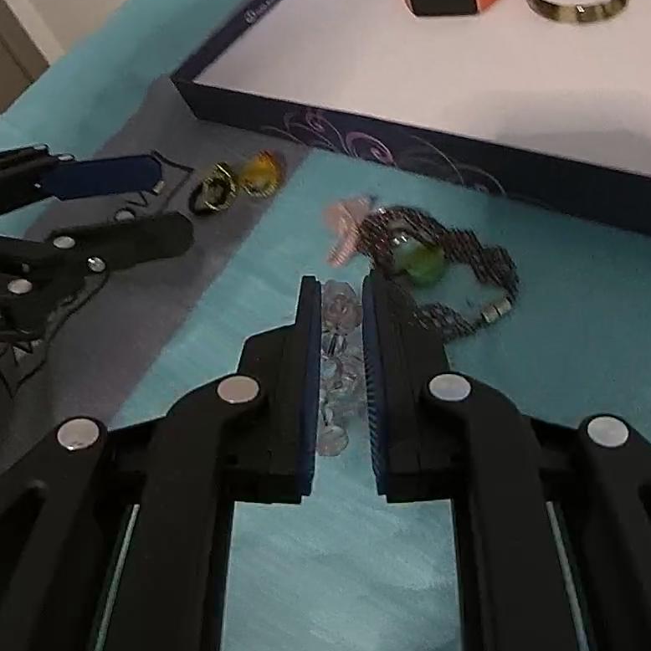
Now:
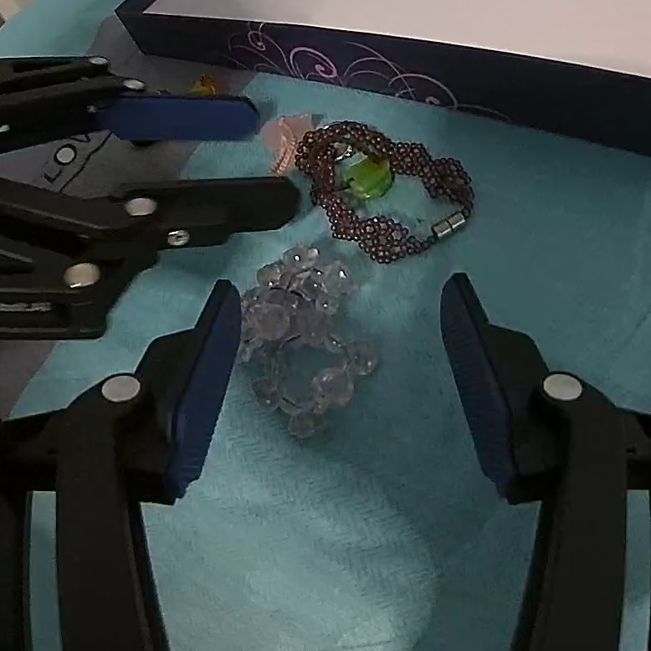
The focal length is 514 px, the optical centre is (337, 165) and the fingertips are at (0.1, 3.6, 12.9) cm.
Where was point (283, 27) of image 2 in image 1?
[340, 114]
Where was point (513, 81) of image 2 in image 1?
[554, 178]
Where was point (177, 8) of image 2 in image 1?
[233, 82]
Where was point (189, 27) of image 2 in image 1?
[245, 101]
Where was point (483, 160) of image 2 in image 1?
[527, 247]
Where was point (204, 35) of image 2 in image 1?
[261, 110]
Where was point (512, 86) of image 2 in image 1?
[553, 182]
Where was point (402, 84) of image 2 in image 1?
[454, 173]
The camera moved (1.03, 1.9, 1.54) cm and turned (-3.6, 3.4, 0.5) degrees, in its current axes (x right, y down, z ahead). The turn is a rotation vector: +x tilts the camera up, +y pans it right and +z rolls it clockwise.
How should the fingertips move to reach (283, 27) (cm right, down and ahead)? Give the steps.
Match in image 1: (340, 114)
Lens distortion: too large to triangulate
Estimated depth ≈ 19.3 cm
Right of the camera = (x − centre x) × depth / focal length = (283 − 337) × 19.3 / 514 = -2.0 cm
Down from the camera = (y − centre y) × depth / focal length = (27 − 165) × 19.3 / 514 = -5.2 cm
From the fingertips = (right, down, depth) − fingertips = (-2.0, -5.2, 19.3) − (0.1, 3.6, 12.9) = (-2.1, -8.8, 6.4) cm
Would the fingertips close on that exact spot? no
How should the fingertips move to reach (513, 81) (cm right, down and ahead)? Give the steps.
Match in image 1: (554, 178)
Lens distortion: noticeable, but triangulation still works here
Corrected for the turn = (554, 178) rotated by (3.6, -3.4, -0.5) degrees = (519, 144)
Parallax in y = 144 − 81 = 63 px
Pixels from centre = 144 − 165 = -21 px
Depth = (focal length × move down − pixels from centre × move ahead) / parallax = (514 × 1.9 − (-21) × 1.54) / 63 = (976.6 − (-32.34)) / 63 = 1008.94 / 63 = 16.0 cm
Right of the camera ≈ 5.8 cm
Down from the camera ≈ -2.7 cm
From the fingertips = (right, down, depth) − fingertips = (5.8, -2.7, 16.0) − (0.1, 3.6, 12.9) = (5.7, -6.3, 3.1) cm
Would the fingertips close on that exact spot? no
